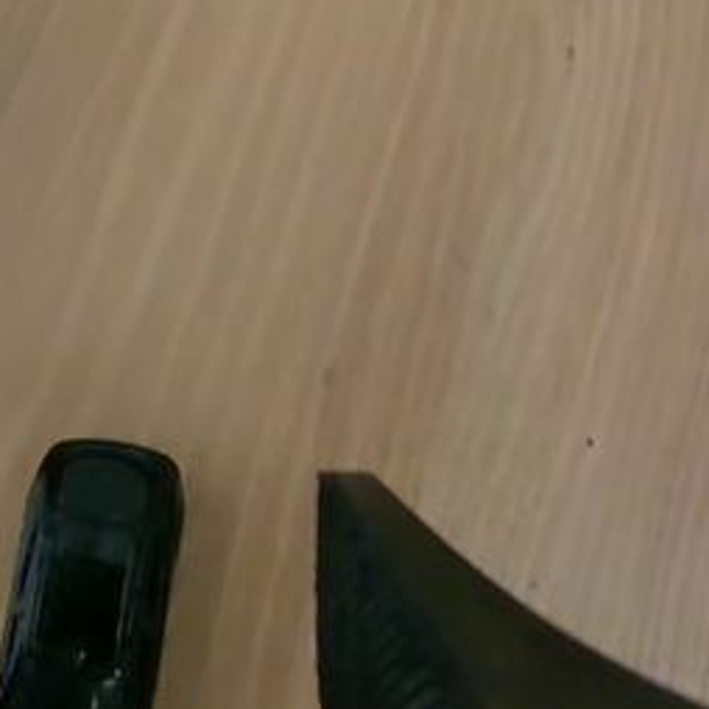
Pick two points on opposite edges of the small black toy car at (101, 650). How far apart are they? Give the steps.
Real span ≈ 2.7 cm
Endpoints: (4, 636), (161, 660)
Span in the image = √((161 − 4)² + (660 − 636)²) = 159 px
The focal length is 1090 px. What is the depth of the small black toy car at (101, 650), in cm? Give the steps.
Distance from the camera = focal length × real span ÷ span in the image = 1090 × 2.7 ÷ 159 = 18.5 cm
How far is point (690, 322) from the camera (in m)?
0.223
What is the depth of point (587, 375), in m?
0.218
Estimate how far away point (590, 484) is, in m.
0.211
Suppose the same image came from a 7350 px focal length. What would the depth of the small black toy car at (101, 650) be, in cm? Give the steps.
Distance from the camera = focal length × real span ÷ span in the image = 7350 × 2.7 ÷ 159 = 124.8 cm
